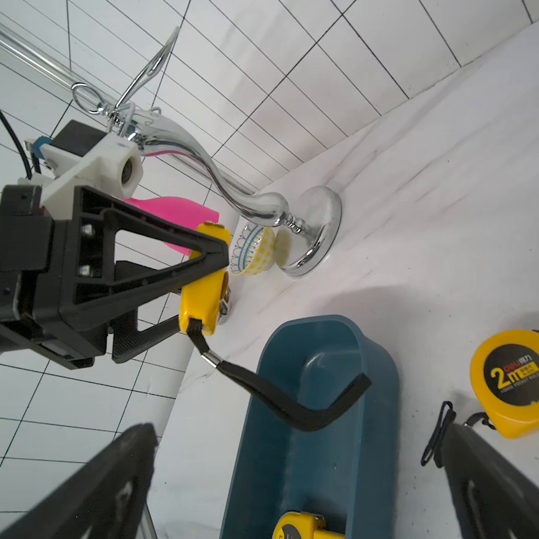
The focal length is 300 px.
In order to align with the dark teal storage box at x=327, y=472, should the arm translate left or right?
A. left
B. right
B.
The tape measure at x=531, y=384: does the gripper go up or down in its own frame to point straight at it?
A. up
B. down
B.
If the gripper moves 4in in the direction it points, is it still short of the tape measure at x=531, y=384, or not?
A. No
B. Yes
A.
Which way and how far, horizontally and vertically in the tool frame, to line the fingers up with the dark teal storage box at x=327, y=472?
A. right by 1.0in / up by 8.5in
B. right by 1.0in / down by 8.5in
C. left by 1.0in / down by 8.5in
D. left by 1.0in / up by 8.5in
B.
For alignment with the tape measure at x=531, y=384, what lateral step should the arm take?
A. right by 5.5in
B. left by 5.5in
A.
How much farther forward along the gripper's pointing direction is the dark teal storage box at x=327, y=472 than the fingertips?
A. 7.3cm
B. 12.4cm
B.
